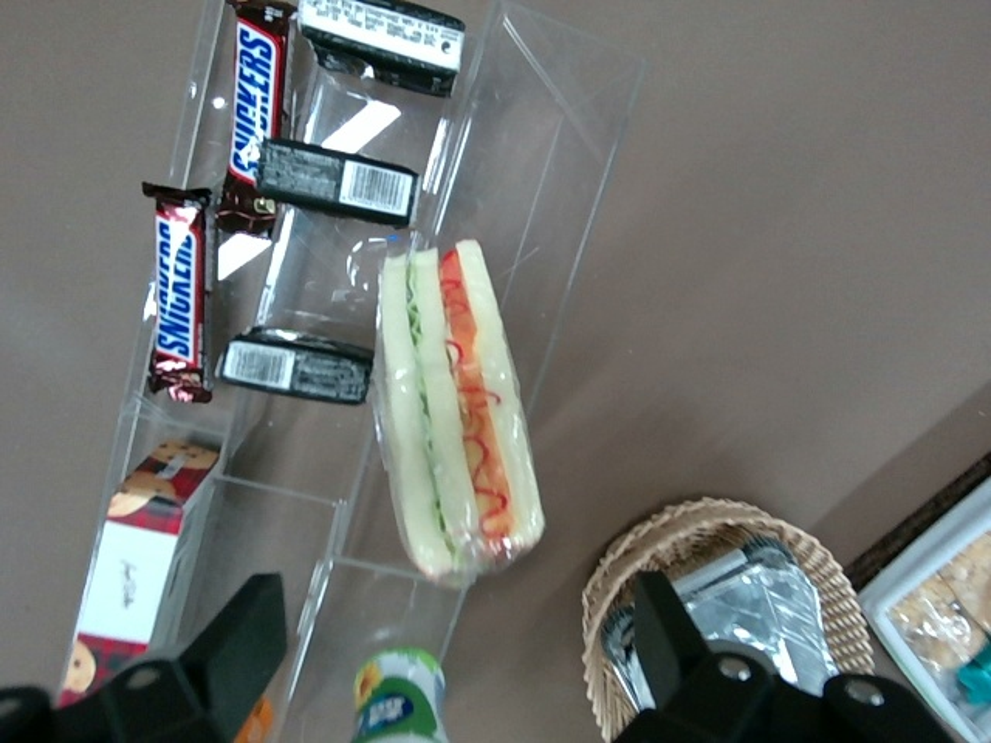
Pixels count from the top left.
You're looking through the wrist camera. How would you move to aim straight at the sandwich at (457, 410), in inches? Answer in a sentence. -> In the wrist camera view, aligning the jaws with the sandwich at (457, 410) takes a move of 0.3 in left and 1.1 in up.
How far away along the pointing direction is the sandwich at (457, 410) from the gripper fingertips, in inches? Answer in a sentence. -> The along-axis distance from the fingertips to the sandwich at (457, 410) works out to 3.4 in.
